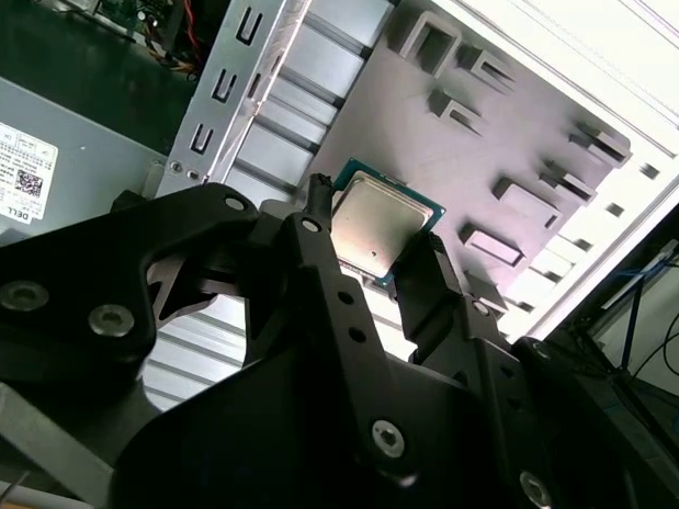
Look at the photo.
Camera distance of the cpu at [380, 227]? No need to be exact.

roughly 15 cm

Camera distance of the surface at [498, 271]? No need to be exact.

roughly 40 cm

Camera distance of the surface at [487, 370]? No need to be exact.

roughly 9 cm

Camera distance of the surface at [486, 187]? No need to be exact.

roughly 36 cm

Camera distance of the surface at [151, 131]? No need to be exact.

roughly 31 cm

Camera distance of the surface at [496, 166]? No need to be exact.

roughly 35 cm

